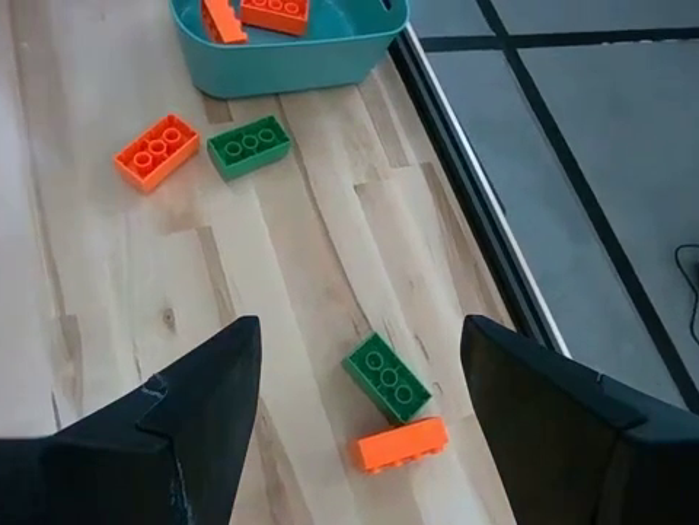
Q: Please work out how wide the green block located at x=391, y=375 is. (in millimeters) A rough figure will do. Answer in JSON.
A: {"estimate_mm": 35}
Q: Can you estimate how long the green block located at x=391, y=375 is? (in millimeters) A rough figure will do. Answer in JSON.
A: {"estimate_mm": 65}
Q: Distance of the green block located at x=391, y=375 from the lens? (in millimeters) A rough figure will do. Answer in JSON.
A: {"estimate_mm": 356}
